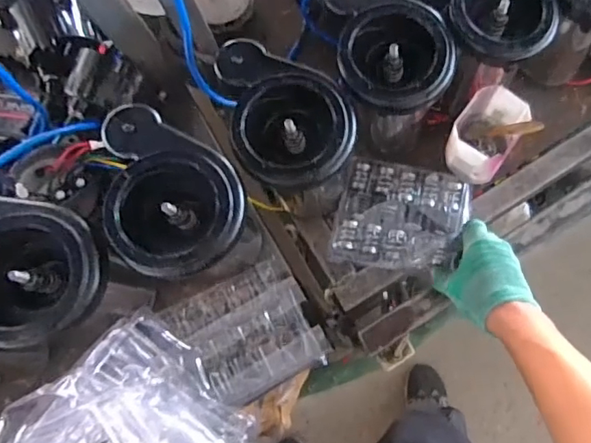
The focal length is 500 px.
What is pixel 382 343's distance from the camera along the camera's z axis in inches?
23.49

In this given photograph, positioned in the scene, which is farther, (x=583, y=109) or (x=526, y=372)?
(x=583, y=109)

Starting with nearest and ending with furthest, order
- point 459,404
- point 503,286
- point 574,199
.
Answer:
point 503,286, point 574,199, point 459,404

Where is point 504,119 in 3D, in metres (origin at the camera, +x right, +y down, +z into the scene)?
(0.269, -0.130, 0.594)

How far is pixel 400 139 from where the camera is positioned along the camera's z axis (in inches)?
24.46

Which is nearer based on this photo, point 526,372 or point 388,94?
point 526,372

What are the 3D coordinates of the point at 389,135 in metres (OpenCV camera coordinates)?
(0.121, -0.107, 0.608)

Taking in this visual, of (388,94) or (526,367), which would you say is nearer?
(526,367)

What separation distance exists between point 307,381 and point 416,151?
2.814 ft

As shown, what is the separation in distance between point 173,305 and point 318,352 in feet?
0.586

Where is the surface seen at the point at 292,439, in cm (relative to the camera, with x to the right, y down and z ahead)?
(0.8, 54.1, 126.3)

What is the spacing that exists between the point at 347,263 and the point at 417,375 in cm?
78.1

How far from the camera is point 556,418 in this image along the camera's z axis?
15.52 inches

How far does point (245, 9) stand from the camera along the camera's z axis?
70.4cm

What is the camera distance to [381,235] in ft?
2.000

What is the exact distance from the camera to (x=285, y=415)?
50.24 inches

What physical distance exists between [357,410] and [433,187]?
2.948 feet

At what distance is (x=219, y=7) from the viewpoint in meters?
0.695

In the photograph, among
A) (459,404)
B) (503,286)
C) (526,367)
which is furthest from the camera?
(459,404)

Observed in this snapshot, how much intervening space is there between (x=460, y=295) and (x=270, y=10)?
50.8 centimetres

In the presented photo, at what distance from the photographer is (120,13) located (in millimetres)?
566

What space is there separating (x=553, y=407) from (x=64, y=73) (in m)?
0.660

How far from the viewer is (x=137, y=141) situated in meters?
0.502
